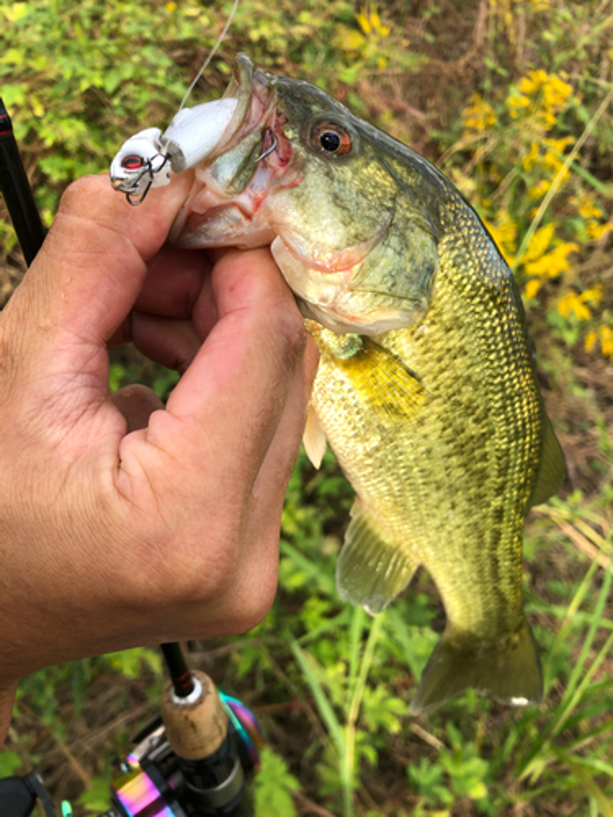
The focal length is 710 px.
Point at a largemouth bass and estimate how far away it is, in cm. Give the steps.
Location: (396, 365)
Opposite edges: (244, 56), (528, 698)
Span in pixels = sqrt((528 - 244)^2 + (698 - 56)^2) = 702 px
Real span: about 27.2 cm
Depth = focal length * real span / span in pixels = 710 * 27.2 / 702 = 27.5 cm
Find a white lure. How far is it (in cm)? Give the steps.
Location: (170, 149)
Opposite edges: (113, 187), (237, 102)
Span in pixels = sqrt((237 - 113)^2 + (187 - 102)^2) = 150 px
Real span: about 4.1 cm
Depth = focal length * real span / span in pixels = 710 * 4.1 / 150 = 19.4 cm
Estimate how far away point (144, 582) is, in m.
0.18
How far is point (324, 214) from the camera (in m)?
0.23
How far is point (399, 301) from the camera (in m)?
0.25
